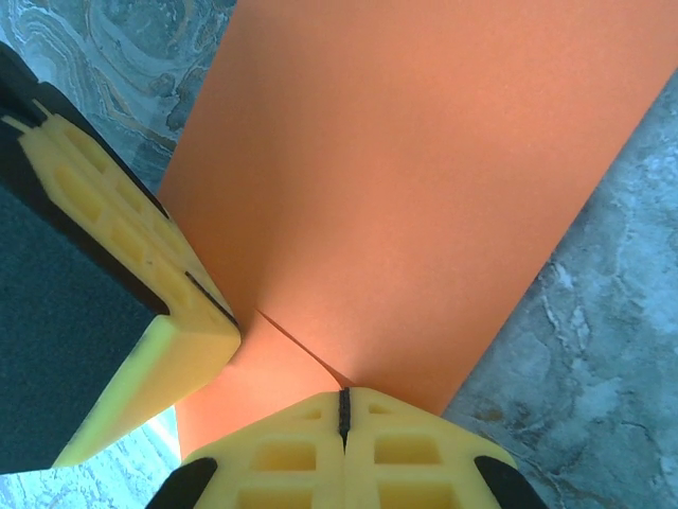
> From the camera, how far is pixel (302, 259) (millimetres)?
approx. 100 millimetres
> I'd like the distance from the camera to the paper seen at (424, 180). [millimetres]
approx. 88 millimetres
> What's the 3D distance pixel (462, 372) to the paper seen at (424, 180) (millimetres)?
approx. 41 millimetres
